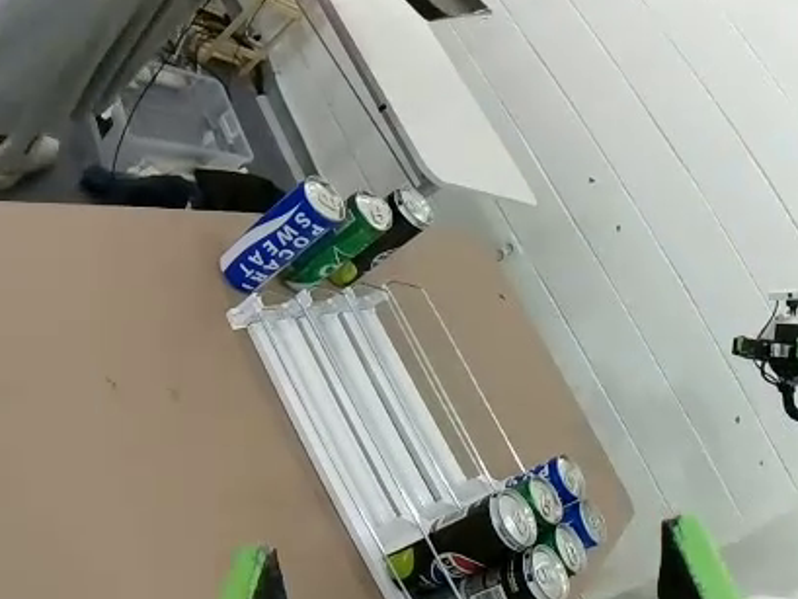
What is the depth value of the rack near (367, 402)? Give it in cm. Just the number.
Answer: 74
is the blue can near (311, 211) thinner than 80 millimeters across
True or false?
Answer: True
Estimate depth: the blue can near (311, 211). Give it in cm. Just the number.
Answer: 62
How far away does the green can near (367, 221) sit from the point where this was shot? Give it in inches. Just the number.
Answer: 27
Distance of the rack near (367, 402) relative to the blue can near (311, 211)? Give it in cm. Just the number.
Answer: 22
